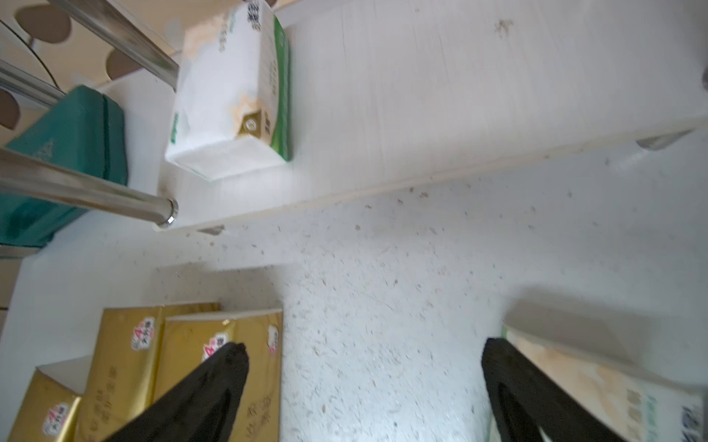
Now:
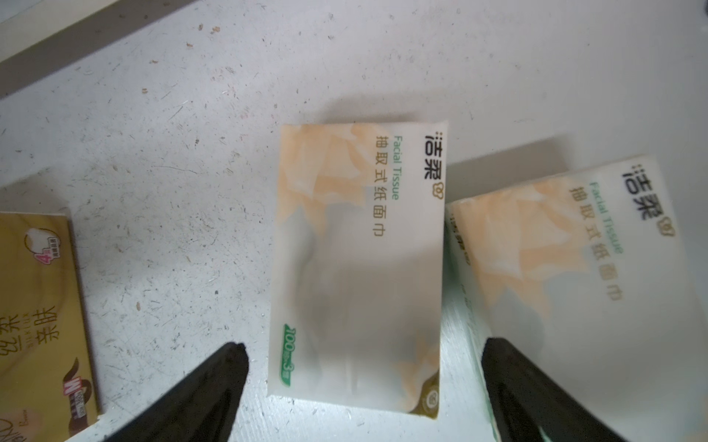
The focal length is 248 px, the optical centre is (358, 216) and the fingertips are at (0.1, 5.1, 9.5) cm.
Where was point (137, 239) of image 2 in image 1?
[332, 348]
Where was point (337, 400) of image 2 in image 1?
out of view
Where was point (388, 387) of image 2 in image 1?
out of view
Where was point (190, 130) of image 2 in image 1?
[391, 270]
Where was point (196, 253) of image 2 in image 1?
[381, 380]
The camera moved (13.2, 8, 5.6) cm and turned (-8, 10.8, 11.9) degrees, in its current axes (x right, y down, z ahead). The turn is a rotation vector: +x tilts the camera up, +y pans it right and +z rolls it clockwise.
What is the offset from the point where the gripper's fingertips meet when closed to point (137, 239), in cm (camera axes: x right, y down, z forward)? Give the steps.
In image 1: (332, 348)
Lens distortion: small
With the camera's turn undone = (332, 348) rotated by (8, -10.8, -11.9) degrees = (311, 316)
Shift in x = 311 − 137 = 174 px
Pixels from centre = 311 − 358 = -47 px
Depth = (focal length × move right − pixels from centre × move ahead) ÷ shift = (248 × 13.2 − (-47) × 5.6) ÷ 174 = (3273.6 − (-263.2)) ÷ 174 = 3536.8 ÷ 174 = 20.3 cm
Right of the camera ≈ -18.2 cm
Down from the camera ≈ 1.7 cm
From the fingertips = (right, down, depth) − fingertips = (-18.2, 1.7, 20.3) − (0.1, 5.1, 9.5) = (-18.3, -3.4, 10.8) cm
Would the fingertips close on that exact spot? no
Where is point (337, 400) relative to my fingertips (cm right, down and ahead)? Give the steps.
In image 1: out of view, so can't triangulate
Estimated depth ≈ 12.6 cm
Right of the camera ≈ -1.1 cm
Down from the camera ≈ 8.7 cm
From the fingertips = (right, down, depth) − fingertips = (-1.1, 8.7, 12.6) − (0.1, 5.1, 9.5) = (-1.2, 3.6, 3.1) cm
Would the fingertips close on that exact spot? no
